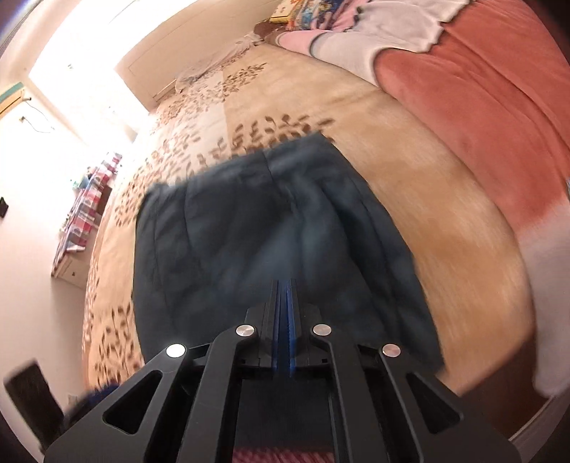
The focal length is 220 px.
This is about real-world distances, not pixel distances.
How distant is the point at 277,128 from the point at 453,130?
32.7cm

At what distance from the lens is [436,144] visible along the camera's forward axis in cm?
25.2

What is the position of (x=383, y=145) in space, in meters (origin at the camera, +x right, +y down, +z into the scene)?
(0.146, -0.128, 0.289)

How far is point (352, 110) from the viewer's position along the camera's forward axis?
1.157 ft

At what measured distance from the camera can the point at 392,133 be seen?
0.29m

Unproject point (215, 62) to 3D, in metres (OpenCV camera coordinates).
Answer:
(-0.456, -1.123, 1.108)

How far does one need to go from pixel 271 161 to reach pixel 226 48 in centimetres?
154.4

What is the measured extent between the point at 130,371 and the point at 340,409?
0.44 metres

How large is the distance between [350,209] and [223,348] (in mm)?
152

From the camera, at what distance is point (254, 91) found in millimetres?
572

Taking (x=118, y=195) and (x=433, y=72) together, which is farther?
(x=118, y=195)

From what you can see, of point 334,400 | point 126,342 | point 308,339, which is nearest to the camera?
point 334,400

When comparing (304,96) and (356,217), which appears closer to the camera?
(356,217)

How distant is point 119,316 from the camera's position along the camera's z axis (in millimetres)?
361

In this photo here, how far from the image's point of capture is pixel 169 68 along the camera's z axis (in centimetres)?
119.4

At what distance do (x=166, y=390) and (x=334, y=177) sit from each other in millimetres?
203

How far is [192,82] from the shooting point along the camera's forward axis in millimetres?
1142

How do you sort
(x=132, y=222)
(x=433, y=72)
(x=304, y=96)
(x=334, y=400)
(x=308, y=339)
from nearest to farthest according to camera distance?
1. (x=334, y=400)
2. (x=308, y=339)
3. (x=433, y=72)
4. (x=304, y=96)
5. (x=132, y=222)

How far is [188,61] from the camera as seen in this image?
119.0 centimetres

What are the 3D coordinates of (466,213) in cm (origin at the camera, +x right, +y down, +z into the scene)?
(21.5, -2.1, 19.7)

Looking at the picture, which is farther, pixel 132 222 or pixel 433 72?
pixel 132 222

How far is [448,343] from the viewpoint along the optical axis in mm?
151

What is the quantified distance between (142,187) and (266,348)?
71.5 centimetres
